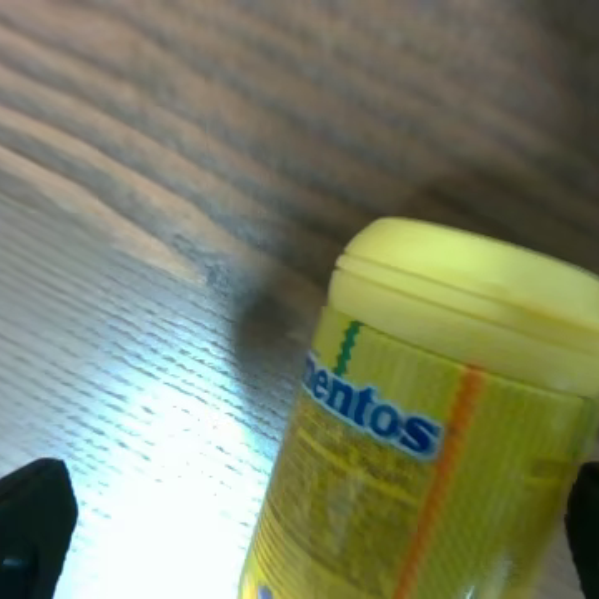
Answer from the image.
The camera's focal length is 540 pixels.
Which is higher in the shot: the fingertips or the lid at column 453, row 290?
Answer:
The lid at column 453, row 290
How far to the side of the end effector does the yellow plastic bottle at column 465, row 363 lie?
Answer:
Right 2.4 cm
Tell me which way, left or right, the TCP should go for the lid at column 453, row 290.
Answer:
Right
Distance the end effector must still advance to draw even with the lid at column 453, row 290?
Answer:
0.8 cm
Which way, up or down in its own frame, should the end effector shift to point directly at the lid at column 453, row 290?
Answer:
Up
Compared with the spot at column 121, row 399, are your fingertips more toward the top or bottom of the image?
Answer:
Bottom
